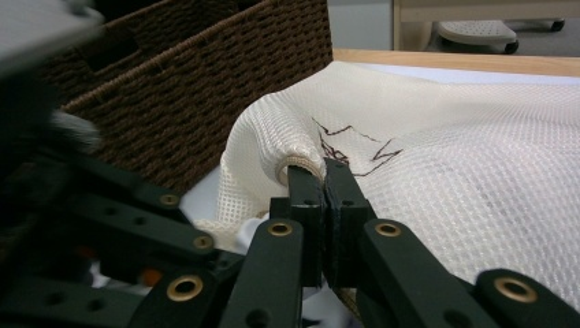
Query: How much farther into the scene does the surface at (493, 99) lie than the surface at (100, 200)?
(A) 17.3 centimeters (B) 11.6 centimeters
Result: A
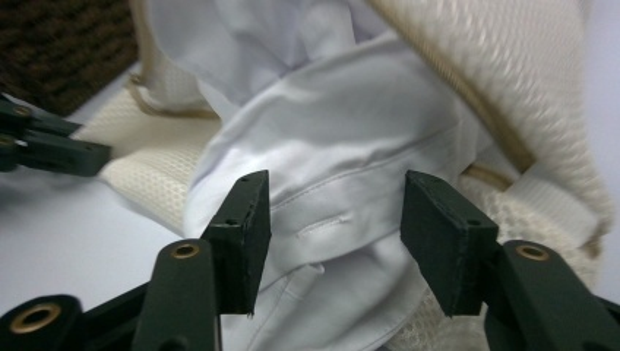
Query: How much farther into the scene does the surface at (19, 125) lie than the surface at (369, 127)?
(A) 8.4 centimeters (B) 13.0 centimeters (C) 30.6 centimeters (D) 19.9 centimeters
Result: A
